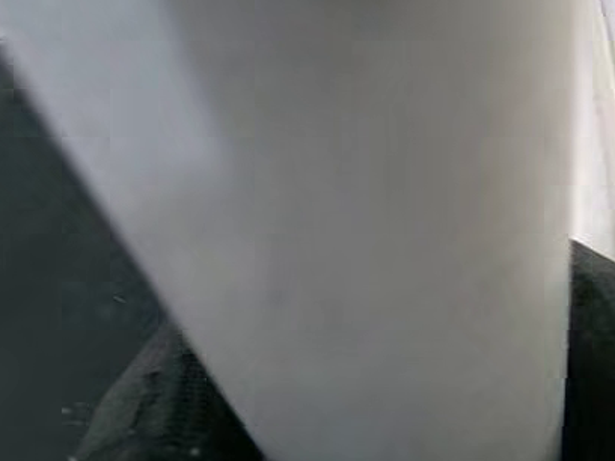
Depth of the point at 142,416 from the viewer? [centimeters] Somewhere near 6.4 centimeters.
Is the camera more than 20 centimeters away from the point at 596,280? No.
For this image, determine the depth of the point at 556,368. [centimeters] The depth is 6.1 centimeters.
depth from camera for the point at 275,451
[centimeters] Roughly 6.6 centimeters.
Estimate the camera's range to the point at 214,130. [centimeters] 5.7 centimeters.
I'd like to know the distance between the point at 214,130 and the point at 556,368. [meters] ~0.041 meters
